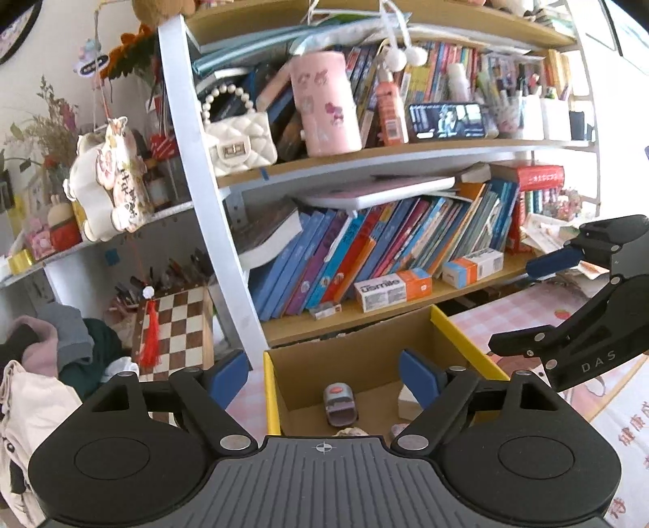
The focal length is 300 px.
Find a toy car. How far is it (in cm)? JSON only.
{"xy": [340, 405], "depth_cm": 37.0}
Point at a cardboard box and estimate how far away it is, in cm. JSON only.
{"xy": [271, 390], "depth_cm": 31.9}
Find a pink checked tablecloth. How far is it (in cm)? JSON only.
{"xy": [523, 309], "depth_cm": 52.3}
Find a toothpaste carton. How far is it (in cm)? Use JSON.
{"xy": [392, 289], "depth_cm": 55.9}
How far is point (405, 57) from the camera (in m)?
0.339
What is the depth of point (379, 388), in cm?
43.4
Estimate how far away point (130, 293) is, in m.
0.629
